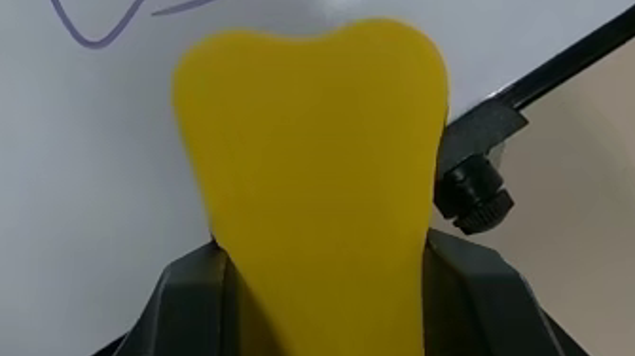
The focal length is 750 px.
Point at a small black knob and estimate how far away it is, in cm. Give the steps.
Pixel: (474, 197)
Edges: (447, 217), (502, 176)
Size in the image = sqrt((502 - 447)^2 + (217 - 176)^2) = 69 px
Physical size: about 1.3 cm
Depth = focal length * physical size / size in the image = 750 * 1.3 / 69 = 14.1 cm
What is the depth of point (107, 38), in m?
0.166
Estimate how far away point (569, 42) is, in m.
0.147
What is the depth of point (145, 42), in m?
0.165
